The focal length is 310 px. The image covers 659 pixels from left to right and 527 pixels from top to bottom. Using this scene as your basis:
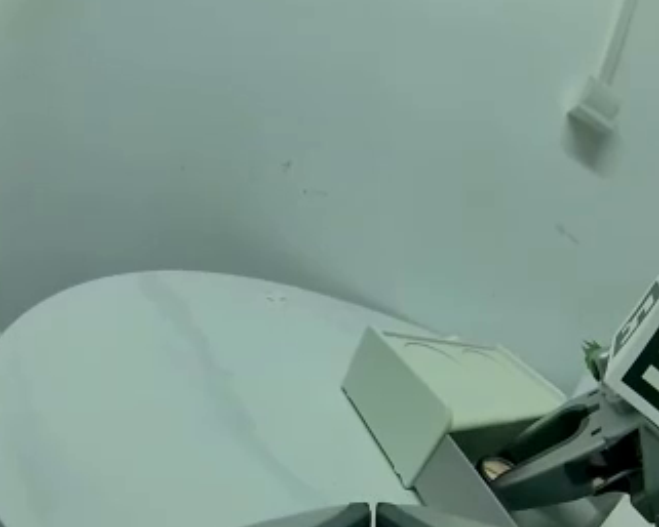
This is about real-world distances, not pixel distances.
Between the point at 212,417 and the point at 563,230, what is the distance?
69.4cm

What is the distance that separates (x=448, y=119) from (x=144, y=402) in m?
0.65

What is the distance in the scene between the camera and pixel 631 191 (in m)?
0.51

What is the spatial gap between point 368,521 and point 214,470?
0.485ft

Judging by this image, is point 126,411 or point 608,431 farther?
point 126,411

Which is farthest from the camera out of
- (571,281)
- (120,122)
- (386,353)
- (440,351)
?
(120,122)

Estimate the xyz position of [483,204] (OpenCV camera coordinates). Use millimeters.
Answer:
(298, -129, 585)

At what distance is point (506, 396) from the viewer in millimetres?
270

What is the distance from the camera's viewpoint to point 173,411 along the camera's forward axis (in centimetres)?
22.0

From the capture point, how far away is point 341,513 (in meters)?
0.08

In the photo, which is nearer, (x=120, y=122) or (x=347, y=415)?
(x=347, y=415)

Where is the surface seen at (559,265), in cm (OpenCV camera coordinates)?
(47.8, -2.0, 56.2)

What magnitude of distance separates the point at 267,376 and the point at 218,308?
0.503 feet

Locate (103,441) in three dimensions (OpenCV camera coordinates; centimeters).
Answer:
(-16.2, 11.1, 16.9)

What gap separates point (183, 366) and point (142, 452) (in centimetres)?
11.1

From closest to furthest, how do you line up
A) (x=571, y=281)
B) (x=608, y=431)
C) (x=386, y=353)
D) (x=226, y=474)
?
(x=608, y=431), (x=226, y=474), (x=386, y=353), (x=571, y=281)

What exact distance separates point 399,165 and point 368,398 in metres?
0.48

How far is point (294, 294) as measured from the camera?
571 millimetres

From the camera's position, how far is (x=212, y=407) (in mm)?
239

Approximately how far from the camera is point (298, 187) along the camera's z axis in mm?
657

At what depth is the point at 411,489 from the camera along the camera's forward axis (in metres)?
0.20

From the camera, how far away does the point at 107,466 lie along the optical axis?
15.3 centimetres

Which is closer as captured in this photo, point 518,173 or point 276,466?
point 276,466
